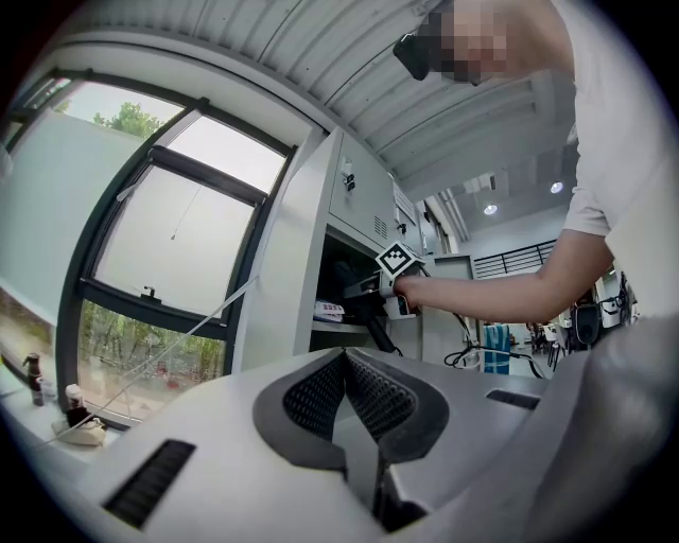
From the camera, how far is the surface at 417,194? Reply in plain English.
The distance between the lens and the surface at 417,194 is 1.663 m.
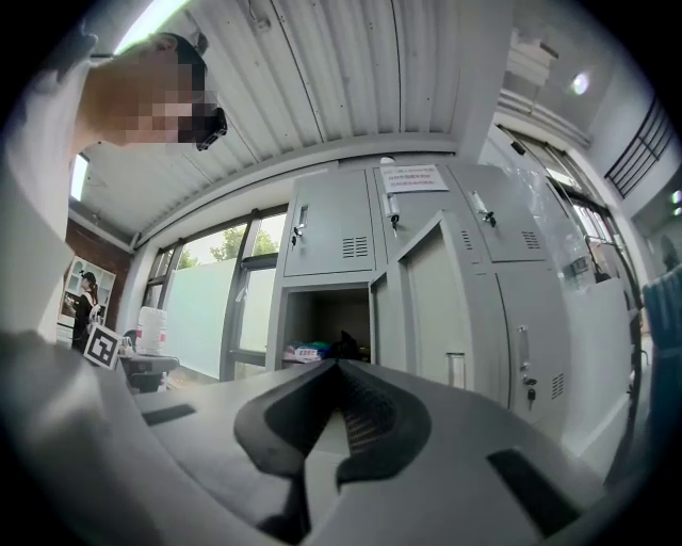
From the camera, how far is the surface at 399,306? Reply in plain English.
The distance between the lens and the surface at 399,306 is 0.243 m.
